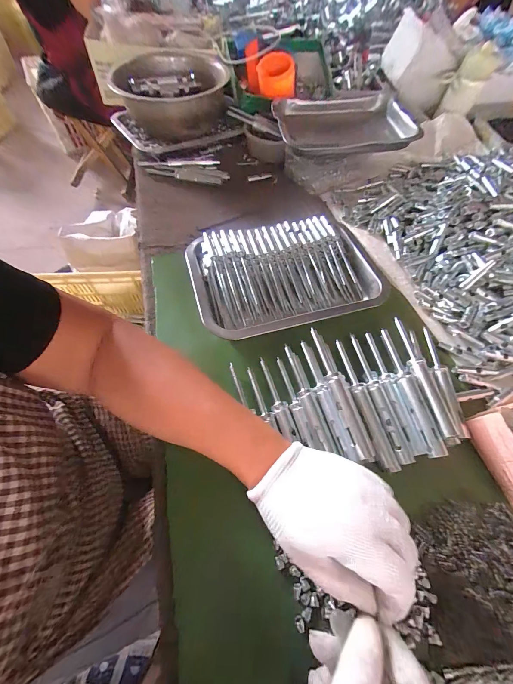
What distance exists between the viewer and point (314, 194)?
52.2 cm

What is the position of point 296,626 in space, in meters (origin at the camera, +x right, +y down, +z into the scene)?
(0.033, 0.238, 0.228)

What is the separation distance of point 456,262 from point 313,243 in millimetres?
223

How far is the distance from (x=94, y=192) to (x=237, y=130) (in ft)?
3.681

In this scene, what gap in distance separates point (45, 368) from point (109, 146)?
4.868 ft

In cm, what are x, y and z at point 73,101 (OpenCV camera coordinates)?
(-64.9, -85.6, 96.8)

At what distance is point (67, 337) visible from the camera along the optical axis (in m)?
0.247

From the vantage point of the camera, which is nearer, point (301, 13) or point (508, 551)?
point (508, 551)

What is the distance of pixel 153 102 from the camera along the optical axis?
0.473m

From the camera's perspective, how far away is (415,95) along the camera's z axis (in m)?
0.630

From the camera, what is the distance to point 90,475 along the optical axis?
1.123 feet

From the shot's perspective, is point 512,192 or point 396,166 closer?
point 512,192

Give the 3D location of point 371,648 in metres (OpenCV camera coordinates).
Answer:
(0.073, 0.193, 0.172)

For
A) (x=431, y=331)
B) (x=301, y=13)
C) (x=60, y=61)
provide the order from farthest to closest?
(x=60, y=61), (x=301, y=13), (x=431, y=331)

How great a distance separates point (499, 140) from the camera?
56.8 centimetres

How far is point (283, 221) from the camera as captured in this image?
1.368ft

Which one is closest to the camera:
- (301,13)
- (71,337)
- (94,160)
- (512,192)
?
(71,337)

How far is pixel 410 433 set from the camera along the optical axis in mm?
285

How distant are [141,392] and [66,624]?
278 millimetres

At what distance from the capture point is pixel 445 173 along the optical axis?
0.502 meters

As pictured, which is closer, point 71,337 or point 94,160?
point 71,337

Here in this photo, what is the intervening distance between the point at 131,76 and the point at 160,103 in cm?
8.8

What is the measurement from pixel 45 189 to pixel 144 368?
168.3 cm
